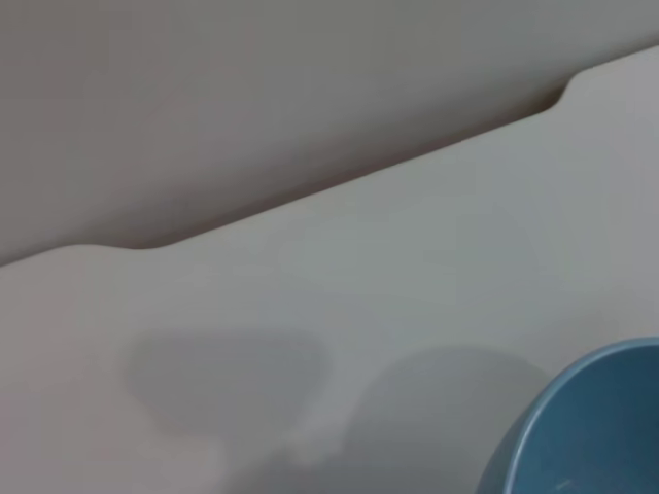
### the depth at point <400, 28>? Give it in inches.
14.9

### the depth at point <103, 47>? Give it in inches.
11.9

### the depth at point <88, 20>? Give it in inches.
11.3

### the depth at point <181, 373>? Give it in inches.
13.3

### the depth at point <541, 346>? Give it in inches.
14.3

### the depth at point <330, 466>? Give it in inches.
12.5

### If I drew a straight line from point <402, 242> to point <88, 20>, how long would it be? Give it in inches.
8.5

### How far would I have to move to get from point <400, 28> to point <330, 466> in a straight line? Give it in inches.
10.0

